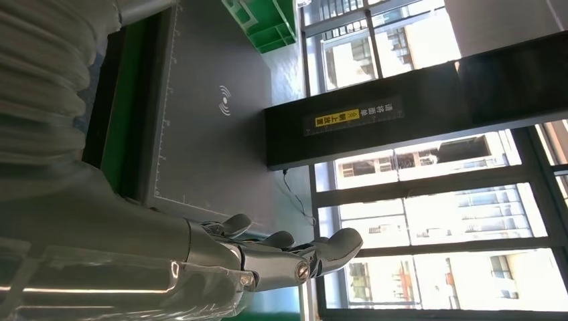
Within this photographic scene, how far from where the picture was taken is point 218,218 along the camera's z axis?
0.434 m

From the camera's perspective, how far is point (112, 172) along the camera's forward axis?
31.0cm
